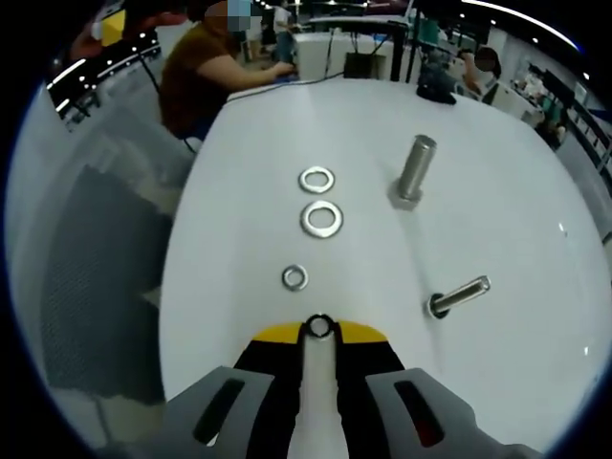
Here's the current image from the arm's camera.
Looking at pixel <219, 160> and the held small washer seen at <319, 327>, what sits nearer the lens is the held small washer seen at <319, 327>.
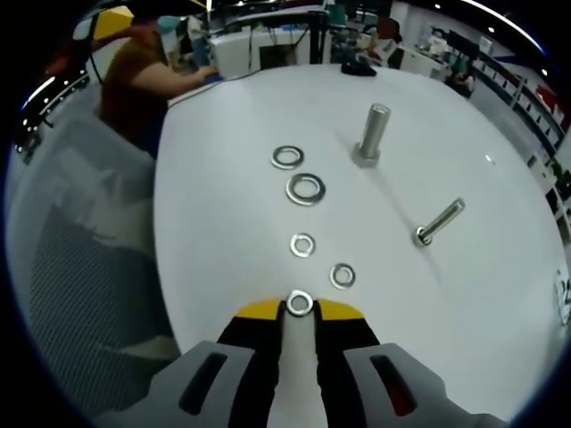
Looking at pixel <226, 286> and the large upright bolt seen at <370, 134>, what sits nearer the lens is pixel <226, 286>.
